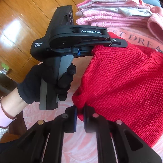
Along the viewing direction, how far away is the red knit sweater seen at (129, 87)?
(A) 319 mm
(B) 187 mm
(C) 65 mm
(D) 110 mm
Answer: (D)
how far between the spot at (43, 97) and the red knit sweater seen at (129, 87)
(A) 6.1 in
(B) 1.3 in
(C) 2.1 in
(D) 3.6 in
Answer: (A)
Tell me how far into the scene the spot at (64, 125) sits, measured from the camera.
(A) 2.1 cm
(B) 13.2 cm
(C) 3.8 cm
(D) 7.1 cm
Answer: (D)
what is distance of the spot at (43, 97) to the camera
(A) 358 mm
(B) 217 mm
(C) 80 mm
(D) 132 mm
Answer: (D)
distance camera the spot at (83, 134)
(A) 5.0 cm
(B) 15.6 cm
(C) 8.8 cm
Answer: (B)
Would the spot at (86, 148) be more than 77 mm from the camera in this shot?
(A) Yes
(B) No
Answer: (A)
